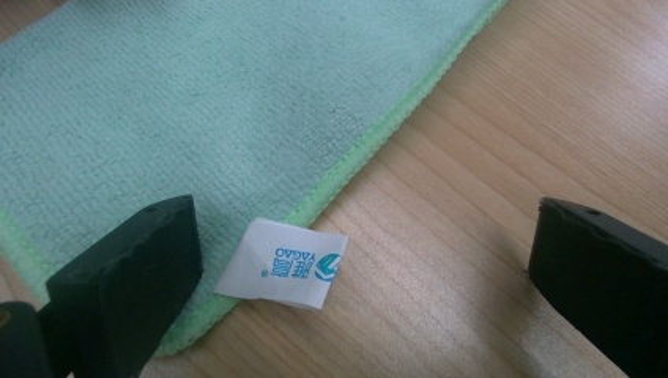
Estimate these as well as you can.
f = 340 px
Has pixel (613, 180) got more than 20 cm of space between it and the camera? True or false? false
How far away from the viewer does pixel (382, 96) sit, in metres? 0.116 m
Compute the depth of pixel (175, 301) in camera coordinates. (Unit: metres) 0.073 m
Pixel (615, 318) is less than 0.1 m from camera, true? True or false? true
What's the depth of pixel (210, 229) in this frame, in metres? 0.089 m
